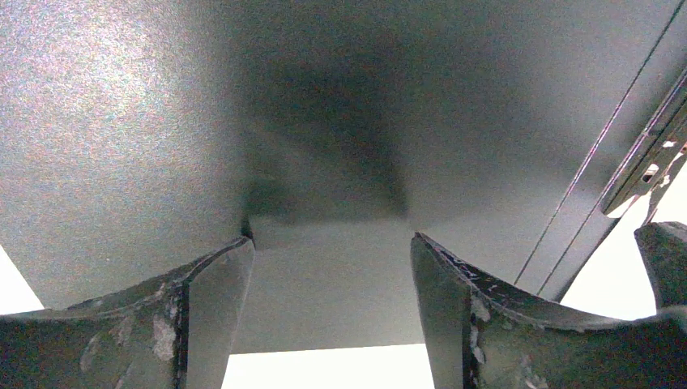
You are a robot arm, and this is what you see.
The distance between the lens and the spot at pixel (297, 214) is 139 mm.
Measured from the camera, the spot at pixel (292, 183) is 129 mm away.
In the depth comparison of the spot at pixel (402, 131) and the spot at pixel (365, 292), the closer one is the spot at pixel (402, 131).
The distance from the camera to the spot at pixel (480, 136) is 125 mm.
